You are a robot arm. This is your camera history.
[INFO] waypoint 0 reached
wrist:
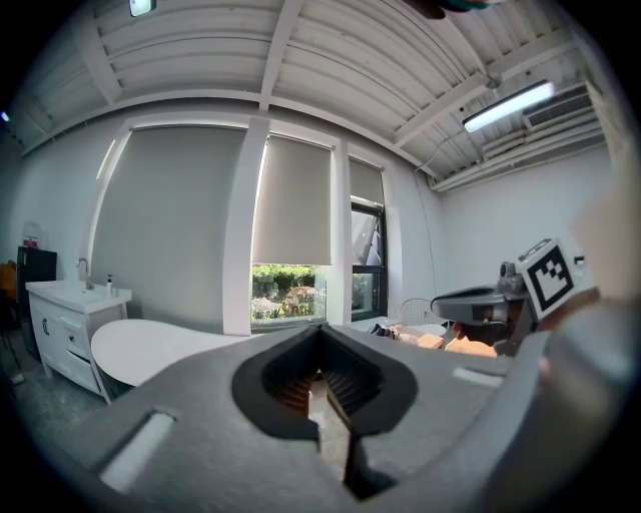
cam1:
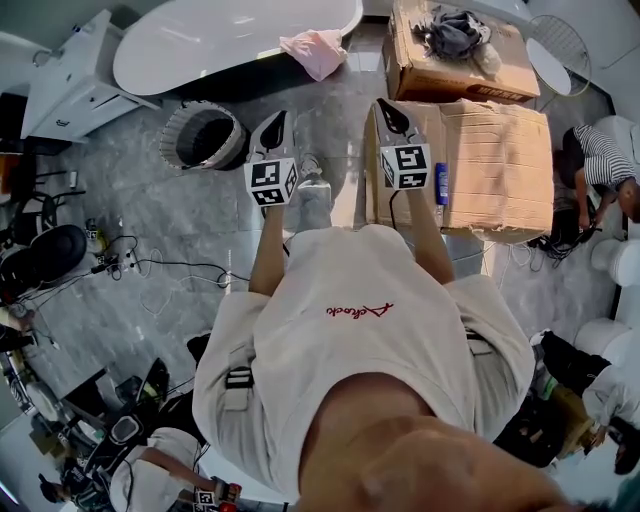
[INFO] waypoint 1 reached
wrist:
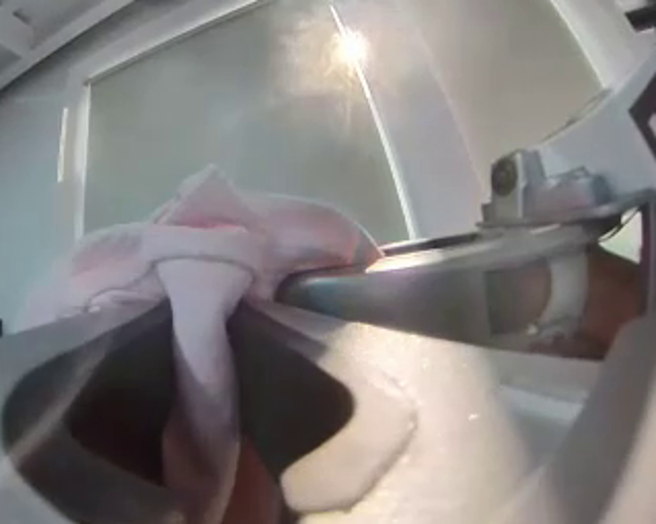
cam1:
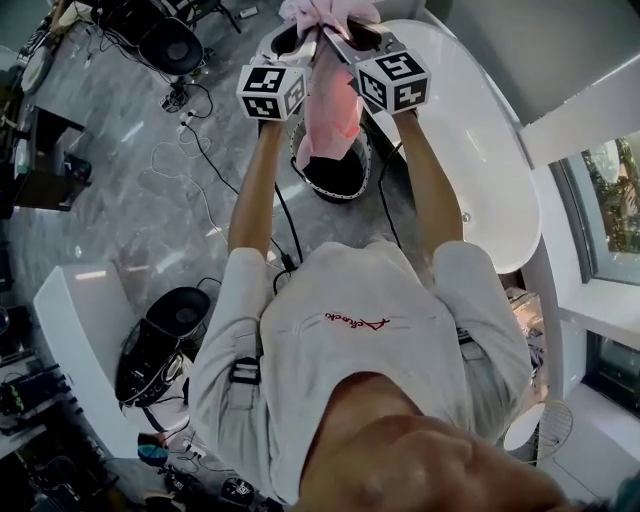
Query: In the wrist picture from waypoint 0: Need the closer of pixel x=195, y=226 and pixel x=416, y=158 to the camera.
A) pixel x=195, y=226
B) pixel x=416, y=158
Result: A) pixel x=195, y=226
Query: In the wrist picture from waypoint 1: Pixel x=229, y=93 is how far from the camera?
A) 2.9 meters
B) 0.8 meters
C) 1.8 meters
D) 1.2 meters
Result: D) 1.2 meters
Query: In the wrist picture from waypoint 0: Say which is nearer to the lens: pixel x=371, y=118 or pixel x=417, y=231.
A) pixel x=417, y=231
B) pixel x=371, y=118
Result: B) pixel x=371, y=118
